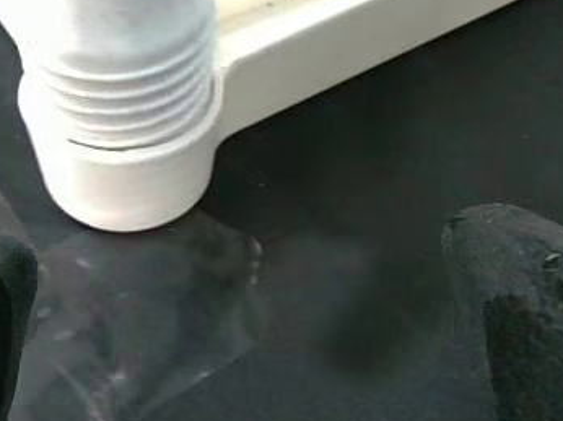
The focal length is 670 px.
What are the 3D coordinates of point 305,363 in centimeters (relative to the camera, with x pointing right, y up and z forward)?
(0.5, -3.8, 16.5)

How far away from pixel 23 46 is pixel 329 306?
0.10 m

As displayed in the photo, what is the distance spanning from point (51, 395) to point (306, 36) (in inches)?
4.70

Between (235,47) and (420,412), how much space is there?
0.10 m

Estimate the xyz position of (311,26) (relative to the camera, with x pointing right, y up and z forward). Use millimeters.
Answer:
(8, 53, 189)

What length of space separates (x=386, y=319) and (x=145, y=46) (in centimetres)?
9.4

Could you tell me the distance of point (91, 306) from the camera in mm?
163

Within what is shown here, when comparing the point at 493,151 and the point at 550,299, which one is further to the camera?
the point at 493,151

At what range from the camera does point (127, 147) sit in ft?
0.49

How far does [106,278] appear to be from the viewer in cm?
16.7

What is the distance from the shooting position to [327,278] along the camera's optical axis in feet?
0.59

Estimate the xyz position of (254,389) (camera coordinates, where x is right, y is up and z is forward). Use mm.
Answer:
(-7, -43, 159)

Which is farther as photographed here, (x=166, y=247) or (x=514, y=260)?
(x=166, y=247)

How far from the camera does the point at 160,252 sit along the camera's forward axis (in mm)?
174

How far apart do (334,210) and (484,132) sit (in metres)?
0.06

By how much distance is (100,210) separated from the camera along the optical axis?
0.547 ft

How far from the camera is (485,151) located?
0.698ft

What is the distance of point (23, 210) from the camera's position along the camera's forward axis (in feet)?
0.57

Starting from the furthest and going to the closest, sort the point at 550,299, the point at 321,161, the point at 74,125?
the point at 321,161
the point at 74,125
the point at 550,299

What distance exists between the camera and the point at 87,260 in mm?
169

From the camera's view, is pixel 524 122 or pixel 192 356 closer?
pixel 192 356

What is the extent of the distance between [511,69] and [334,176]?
8.5 cm

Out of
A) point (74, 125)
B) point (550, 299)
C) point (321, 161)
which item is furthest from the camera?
point (321, 161)
